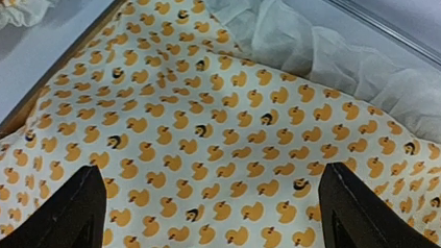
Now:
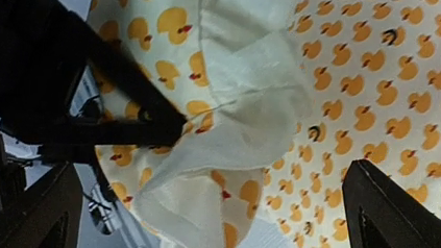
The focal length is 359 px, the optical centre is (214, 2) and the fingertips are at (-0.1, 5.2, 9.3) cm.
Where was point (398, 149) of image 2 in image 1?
[121, 235]
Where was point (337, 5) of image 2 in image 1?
[74, 108]
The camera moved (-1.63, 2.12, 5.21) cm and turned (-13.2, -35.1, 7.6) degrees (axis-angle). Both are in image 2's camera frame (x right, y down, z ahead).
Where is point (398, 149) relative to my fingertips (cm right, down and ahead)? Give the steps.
Same point in image 1: (121, 235)
Lens distortion: too large to triangulate
Estimated depth ~ 19.3 cm
Right of the camera ~ 11.6 cm
Down from the camera ~ 9.3 cm
From the fingertips = (right, down, depth) - fingertips = (11.6, 9.3, 19.3) - (-0.1, 5.2, 9.3) = (11.7, 4.1, 10.0) cm
Between the fingers? no
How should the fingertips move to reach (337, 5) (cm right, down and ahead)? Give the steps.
Same point in image 1: (74, 108)
Lens distortion: too large to triangulate
Estimated depth ~ 27.1 cm
Right of the camera ~ 9.6 cm
Down from the camera ~ 0.2 cm
From the fingertips = (right, down, depth) - fingertips = (9.6, 0.2, 27.1) - (-0.1, 5.2, 9.3) = (9.7, -5.0, 17.8) cm
Between the fingers? no
